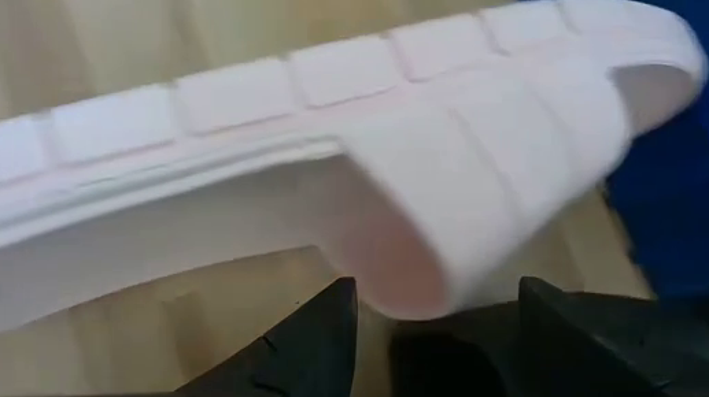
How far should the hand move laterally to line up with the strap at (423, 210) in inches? left: 0.3
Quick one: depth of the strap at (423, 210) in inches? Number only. 3.9
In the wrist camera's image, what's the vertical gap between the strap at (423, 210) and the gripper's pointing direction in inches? up: 0.9
